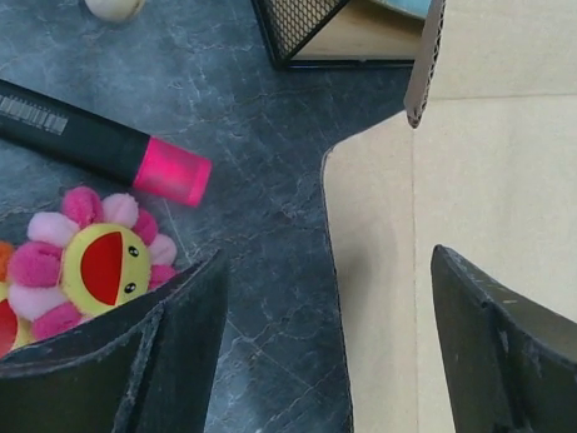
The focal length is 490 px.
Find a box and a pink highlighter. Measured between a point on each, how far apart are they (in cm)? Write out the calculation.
Box: at (526, 169), depth ≈ 23.3 cm
Pink highlighter: at (0, 108), depth ≈ 20.3 cm
Gap in the image plane ≈ 23.3 cm
Depth gap = 23.3 - 20.3 = 3.0 cm
Distance = √(gap in the image plane² + depth gap²) = √(23.3² + 3.0²) = 23.5 cm
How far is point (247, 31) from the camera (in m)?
0.301
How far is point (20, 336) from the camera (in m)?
0.183
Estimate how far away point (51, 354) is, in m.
0.073
